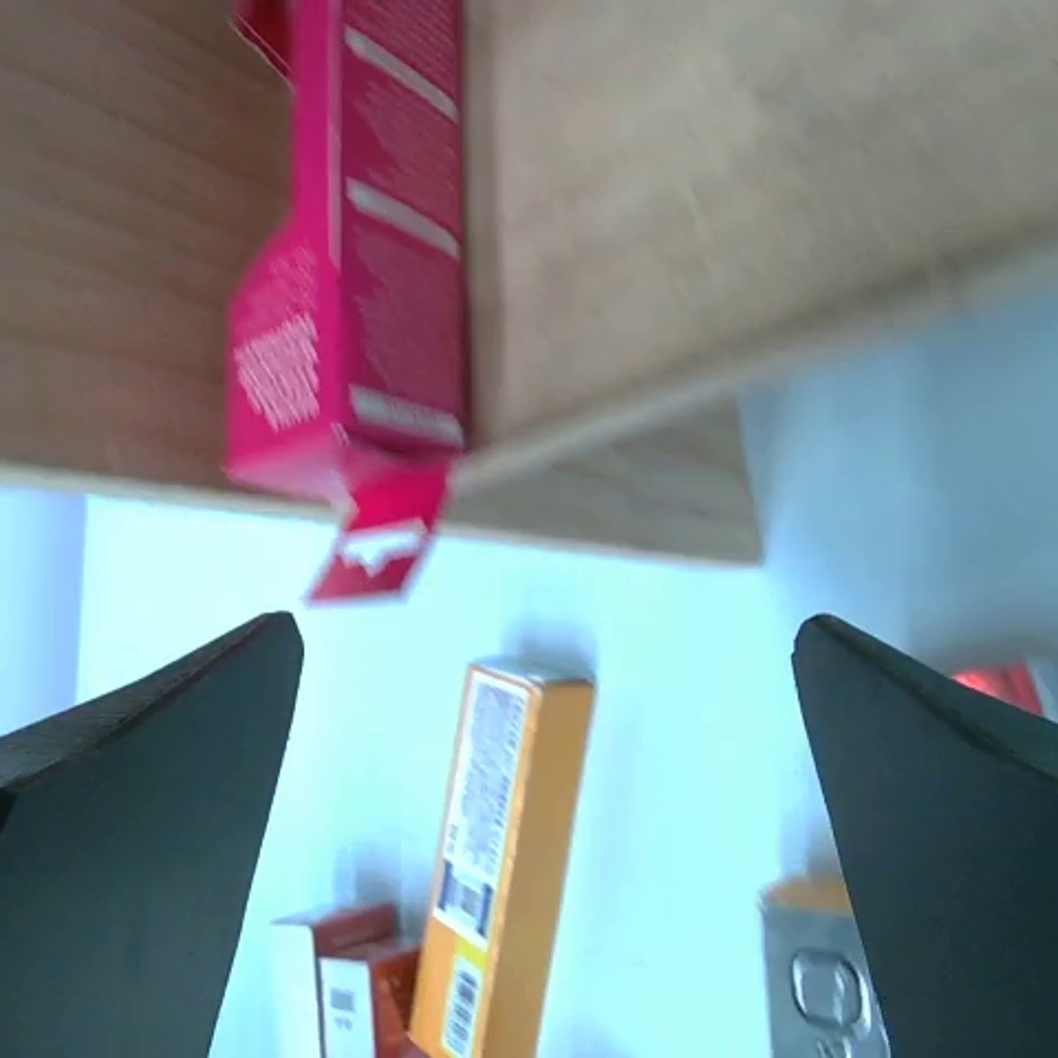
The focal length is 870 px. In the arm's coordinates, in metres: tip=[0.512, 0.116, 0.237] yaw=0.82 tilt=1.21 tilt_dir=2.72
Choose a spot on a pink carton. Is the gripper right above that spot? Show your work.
Pink carton: pixel (349, 386)
Going straight down, the gripper lands at: (942, 671)
Offset right in the image ≈ -0.018 m
Offset up in the image ≈ 0.041 m
Image right, in the arm's axes = (cos(yaw), sin(yaw)) = (cos(0.82), sin(0.82)) = (0.682, 0.731)
Image up, in the arm's axes = (-sin(yaw), cos(yaw)) = (-0.731, 0.682)
Move = offset right × image right + offset up × image up = -0.018 × (0.682, 0.731) + 0.041 × (-0.731, 0.682) = (-0.042, 0.015) m
Target = tip + move = (0.512, 0.116) + (-0.042, 0.015) = (0.470, 0.131) m
Distance to move = √((-0.042)² + 0.015²) = 0.045 m
Lined up (within 0.02 m)? 0.045 ≥ 0.02, so no
